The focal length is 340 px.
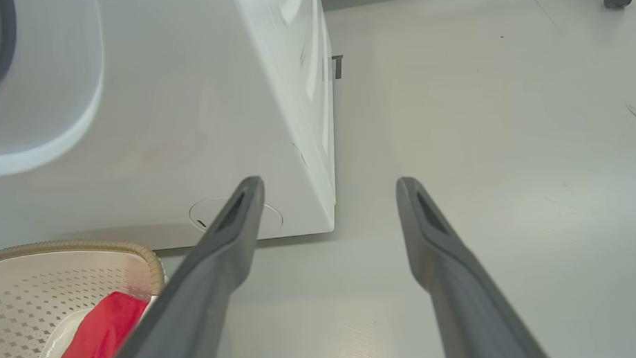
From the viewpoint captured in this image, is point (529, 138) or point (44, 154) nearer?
point (44, 154)

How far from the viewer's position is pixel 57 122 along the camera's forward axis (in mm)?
280

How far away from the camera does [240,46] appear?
0.207 meters

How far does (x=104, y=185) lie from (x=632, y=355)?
1.726 feet

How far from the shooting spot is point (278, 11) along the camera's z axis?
0.860 feet

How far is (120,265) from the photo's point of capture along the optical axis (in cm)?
35.7

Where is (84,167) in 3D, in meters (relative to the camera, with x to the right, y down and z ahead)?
(-0.213, -0.011, 0.304)

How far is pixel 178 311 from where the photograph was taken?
0.207 ft

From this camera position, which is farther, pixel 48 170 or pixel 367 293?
pixel 367 293

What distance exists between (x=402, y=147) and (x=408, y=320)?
0.248 m

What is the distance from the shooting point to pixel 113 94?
23.7cm

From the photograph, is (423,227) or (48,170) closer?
(423,227)

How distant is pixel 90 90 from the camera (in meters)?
0.250

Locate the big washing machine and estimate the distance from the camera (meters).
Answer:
[186,114], 0.254 meters

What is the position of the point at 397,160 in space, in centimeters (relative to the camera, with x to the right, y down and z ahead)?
(11.5, -2.7, 50.2)

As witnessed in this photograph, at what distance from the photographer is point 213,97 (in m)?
0.241

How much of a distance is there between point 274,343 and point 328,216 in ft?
0.490

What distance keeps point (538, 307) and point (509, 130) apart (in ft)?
0.835
